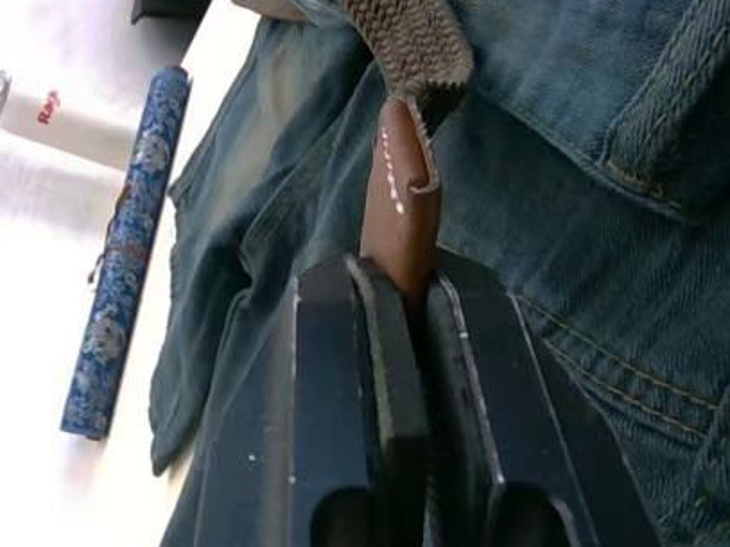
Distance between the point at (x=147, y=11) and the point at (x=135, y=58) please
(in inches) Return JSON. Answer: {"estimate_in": 2.9}
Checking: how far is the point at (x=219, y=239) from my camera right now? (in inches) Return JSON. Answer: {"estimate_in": 13.9}
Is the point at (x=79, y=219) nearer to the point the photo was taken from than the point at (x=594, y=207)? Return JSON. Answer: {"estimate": false}
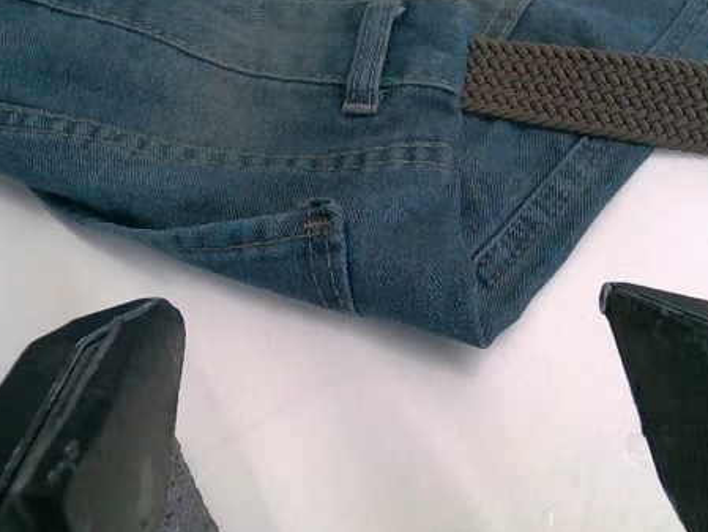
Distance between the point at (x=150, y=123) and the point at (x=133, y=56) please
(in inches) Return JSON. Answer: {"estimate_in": 1.3}
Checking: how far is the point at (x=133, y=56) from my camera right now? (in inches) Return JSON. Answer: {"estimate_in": 8.4}
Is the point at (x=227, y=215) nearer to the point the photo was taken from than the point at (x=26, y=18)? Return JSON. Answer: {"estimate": true}
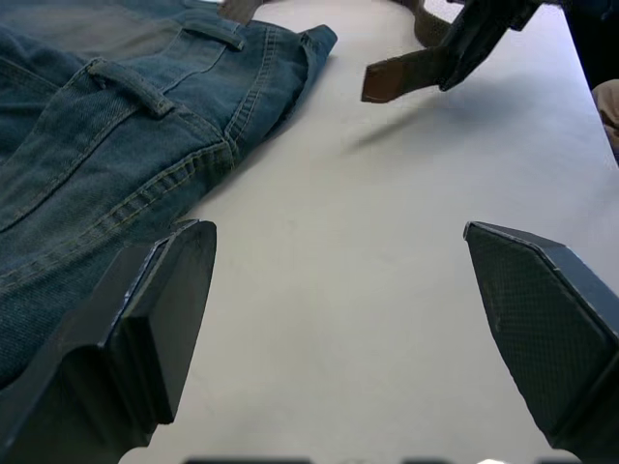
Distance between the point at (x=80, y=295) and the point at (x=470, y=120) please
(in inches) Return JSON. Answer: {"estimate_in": 11.2}
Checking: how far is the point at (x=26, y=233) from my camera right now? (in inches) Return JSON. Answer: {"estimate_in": 7.3}
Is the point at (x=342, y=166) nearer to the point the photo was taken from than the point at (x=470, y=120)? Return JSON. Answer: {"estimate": true}
